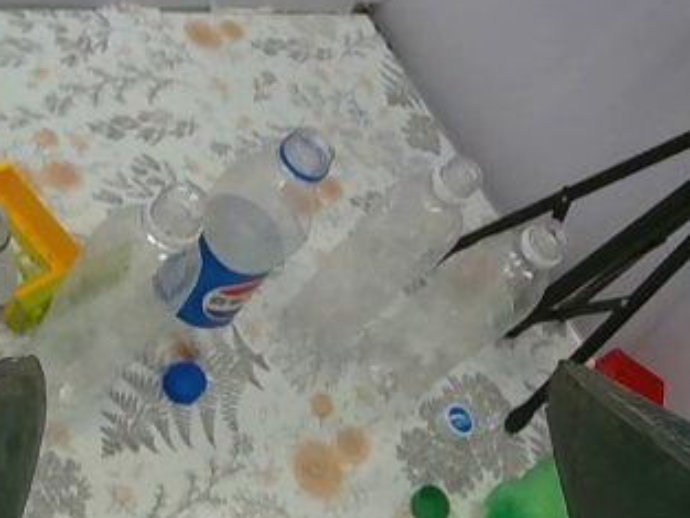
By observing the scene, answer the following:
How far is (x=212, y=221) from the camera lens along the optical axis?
0.518 meters

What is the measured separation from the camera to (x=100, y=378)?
1.773 feet

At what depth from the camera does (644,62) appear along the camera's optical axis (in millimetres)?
855

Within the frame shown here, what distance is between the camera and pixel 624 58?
86.6cm

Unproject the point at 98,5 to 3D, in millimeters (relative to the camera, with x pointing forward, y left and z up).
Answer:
(815, 235, 241)

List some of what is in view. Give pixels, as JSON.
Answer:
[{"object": "crumpled clear bottle", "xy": [389, 267]}]

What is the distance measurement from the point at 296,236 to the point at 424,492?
0.864 ft

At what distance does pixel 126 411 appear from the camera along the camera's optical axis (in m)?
0.586

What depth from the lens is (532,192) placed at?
3.148ft

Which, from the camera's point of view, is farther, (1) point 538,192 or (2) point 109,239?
(1) point 538,192

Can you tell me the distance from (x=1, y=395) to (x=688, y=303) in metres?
0.842

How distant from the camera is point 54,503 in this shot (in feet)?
1.723

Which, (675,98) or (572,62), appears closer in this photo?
(675,98)

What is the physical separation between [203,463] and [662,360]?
0.525 m

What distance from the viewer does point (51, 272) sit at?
1.992 feet

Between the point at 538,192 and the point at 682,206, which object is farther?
the point at 538,192

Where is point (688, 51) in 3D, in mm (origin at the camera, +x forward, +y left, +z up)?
(822, -320, 193)

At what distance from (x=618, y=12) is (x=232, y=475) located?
586 millimetres
